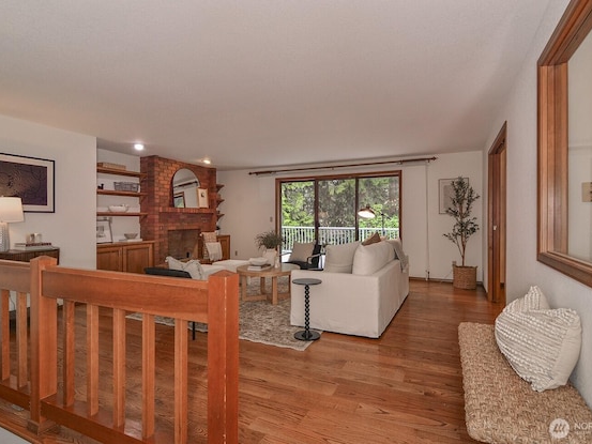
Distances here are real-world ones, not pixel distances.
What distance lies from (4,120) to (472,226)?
668cm

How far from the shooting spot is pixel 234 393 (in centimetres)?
126

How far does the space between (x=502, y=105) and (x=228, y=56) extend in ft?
8.93

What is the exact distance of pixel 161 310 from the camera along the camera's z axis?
1.35 meters

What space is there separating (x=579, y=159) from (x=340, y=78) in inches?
68.2

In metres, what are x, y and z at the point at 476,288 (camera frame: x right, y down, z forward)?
(2.94, 1.08, 5.28)

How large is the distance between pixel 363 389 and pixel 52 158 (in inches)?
178

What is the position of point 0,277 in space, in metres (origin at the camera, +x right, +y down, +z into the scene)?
(-1.72, 0.32, 1.97)

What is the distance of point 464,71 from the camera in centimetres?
256

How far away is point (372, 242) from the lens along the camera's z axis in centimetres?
417

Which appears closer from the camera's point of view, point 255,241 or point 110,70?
point 110,70

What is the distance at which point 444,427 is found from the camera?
1792mm

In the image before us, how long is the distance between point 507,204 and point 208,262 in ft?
16.4

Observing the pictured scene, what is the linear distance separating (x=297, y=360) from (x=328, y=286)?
2.86ft

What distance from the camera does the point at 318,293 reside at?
11.2 ft

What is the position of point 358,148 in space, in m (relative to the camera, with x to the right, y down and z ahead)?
(1.01, -1.19, 5.31)

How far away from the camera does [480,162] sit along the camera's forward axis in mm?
5569

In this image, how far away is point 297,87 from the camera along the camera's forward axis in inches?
114

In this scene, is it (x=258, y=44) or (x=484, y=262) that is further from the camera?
(x=484, y=262)

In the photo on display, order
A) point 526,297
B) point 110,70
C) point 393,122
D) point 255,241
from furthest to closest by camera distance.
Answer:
1. point 255,241
2. point 393,122
3. point 110,70
4. point 526,297

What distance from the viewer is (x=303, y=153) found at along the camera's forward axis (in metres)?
5.76

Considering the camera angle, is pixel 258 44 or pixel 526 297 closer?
pixel 526 297

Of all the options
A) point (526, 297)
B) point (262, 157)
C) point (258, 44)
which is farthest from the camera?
point (262, 157)
